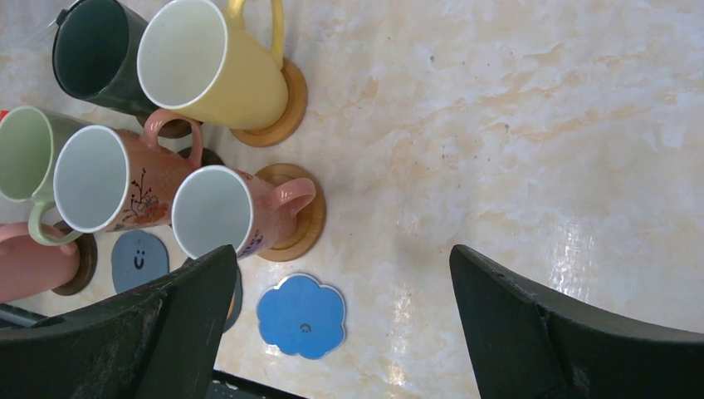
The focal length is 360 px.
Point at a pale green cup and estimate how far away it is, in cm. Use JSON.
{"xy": [37, 129], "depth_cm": 34.6}
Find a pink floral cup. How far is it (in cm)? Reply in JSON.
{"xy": [241, 216], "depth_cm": 27.2}
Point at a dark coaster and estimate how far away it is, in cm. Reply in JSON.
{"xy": [140, 253], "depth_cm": 38.7}
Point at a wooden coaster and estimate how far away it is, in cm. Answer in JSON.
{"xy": [277, 174], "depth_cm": 33.3}
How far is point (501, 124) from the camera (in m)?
0.278
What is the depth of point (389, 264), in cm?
29.9
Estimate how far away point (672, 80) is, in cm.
24.4
